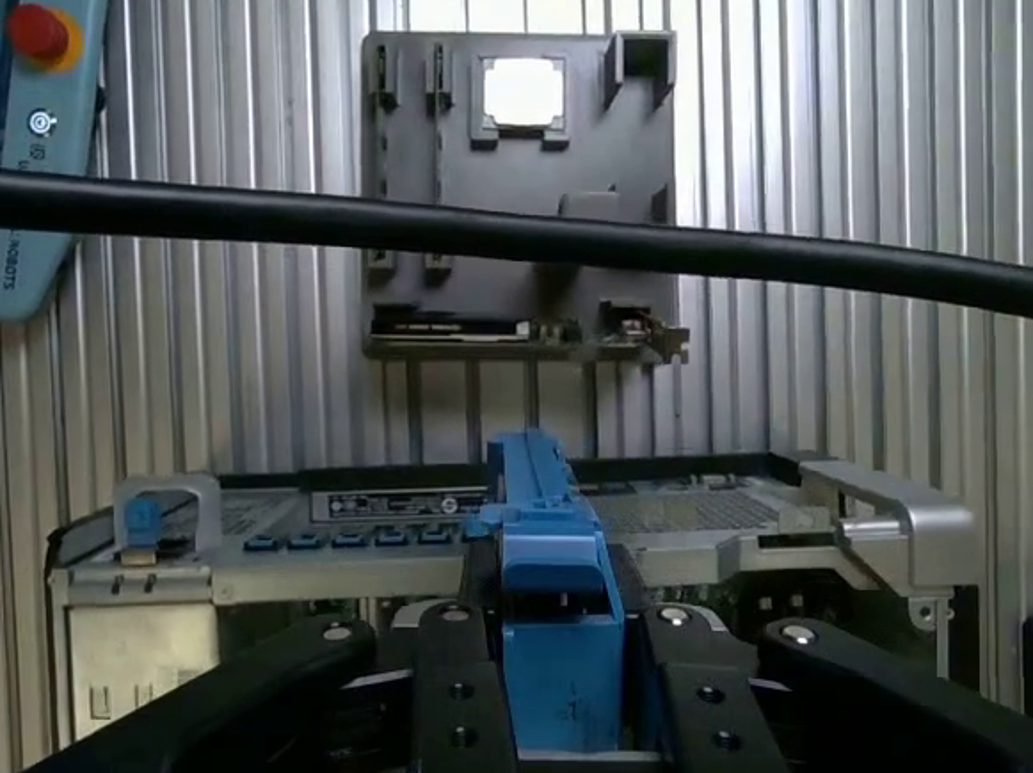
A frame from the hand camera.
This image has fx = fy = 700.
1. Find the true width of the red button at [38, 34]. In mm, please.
33 mm, roughly.
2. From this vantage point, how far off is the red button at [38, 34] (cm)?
40.4 cm from the camera.
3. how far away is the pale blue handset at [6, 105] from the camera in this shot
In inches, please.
Looks like 16.9 in.
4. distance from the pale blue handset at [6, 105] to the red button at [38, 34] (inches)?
Estimated: 2.2 in.
